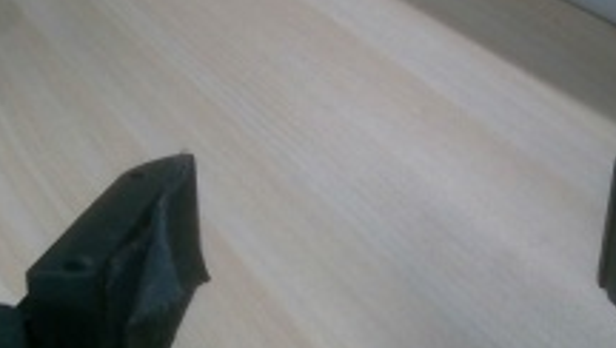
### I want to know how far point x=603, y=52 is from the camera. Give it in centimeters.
It's roughly 18.8 cm from the lens.

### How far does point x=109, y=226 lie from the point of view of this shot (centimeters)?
The depth is 7.7 cm.

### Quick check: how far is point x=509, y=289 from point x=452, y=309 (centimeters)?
Straight line: 1.6 cm.

